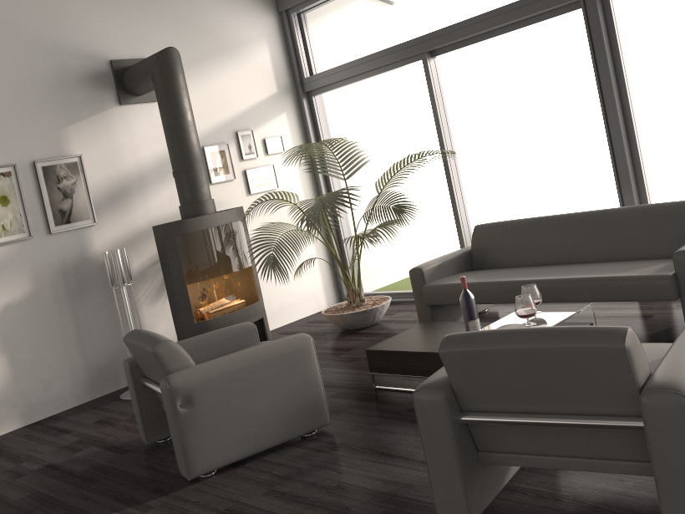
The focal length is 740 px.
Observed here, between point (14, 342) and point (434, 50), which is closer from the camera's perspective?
point (14, 342)

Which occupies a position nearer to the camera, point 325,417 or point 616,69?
point 325,417

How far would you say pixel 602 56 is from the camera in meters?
5.28

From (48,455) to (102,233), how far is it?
1.97 metres

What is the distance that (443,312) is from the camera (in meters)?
5.62

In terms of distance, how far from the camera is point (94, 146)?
5986 millimetres

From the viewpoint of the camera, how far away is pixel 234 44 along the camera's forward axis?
704 cm

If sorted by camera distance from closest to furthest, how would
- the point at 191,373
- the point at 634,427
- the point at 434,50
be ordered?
the point at 634,427 < the point at 191,373 < the point at 434,50

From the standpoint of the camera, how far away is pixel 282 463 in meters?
3.73

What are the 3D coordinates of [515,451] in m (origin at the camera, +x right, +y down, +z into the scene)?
(0.61, 0.69, 2.69)

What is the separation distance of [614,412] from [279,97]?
5623mm

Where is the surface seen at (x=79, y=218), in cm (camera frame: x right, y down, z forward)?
(-210, -31, 585)

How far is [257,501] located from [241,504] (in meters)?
0.07

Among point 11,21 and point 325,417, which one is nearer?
point 325,417

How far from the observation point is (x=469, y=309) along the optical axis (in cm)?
426

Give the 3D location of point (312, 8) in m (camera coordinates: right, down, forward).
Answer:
(-0.30, -2.51, 7.34)

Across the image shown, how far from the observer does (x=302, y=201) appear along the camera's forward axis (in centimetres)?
698

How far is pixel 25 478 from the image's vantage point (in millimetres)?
4314

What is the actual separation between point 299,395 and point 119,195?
2.98 m

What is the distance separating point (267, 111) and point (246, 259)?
1.85m

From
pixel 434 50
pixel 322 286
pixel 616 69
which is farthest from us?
pixel 322 286

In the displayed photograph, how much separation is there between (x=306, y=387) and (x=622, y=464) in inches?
72.9

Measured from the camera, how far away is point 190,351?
176 inches
